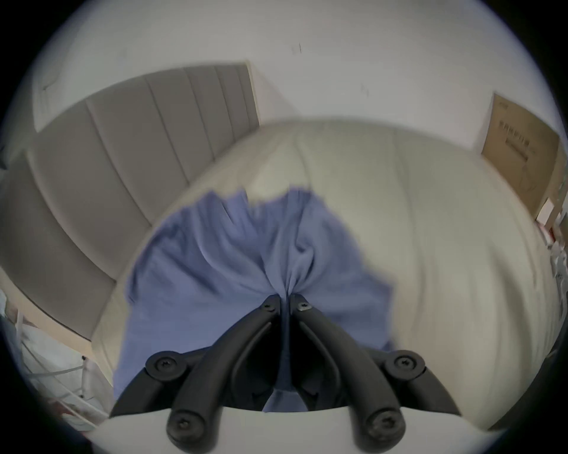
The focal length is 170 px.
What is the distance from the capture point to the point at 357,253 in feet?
0.705

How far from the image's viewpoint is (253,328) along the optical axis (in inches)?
2.80

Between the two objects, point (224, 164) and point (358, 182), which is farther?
point (224, 164)

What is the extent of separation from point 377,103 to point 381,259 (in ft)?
2.861

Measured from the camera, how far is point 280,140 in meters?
0.565

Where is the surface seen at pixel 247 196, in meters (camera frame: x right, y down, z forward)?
(-0.076, -0.065, 0.341)

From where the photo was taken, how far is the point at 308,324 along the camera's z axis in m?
0.074

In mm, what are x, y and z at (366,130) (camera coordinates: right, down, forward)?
(362, -431, 608)

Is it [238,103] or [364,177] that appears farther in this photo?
[238,103]

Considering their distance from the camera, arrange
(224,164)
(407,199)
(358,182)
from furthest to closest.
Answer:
(224,164), (358,182), (407,199)

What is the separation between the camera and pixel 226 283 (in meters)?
0.204

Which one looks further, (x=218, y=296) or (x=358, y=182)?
(x=358, y=182)

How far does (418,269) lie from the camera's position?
18.8 centimetres

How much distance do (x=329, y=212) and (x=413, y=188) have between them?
236 millimetres

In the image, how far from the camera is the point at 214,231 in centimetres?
26.5

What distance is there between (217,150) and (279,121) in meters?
0.500

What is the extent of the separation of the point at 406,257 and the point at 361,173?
229mm

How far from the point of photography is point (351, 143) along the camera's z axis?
1.628 feet

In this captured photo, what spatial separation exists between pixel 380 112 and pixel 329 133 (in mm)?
410

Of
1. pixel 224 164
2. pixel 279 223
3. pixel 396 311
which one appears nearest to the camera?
pixel 396 311

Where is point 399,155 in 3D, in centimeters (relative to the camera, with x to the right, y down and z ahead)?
(37.0, -23.2, 42.5)

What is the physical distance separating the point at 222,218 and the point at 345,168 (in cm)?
30.3

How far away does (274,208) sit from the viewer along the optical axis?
0.291 m
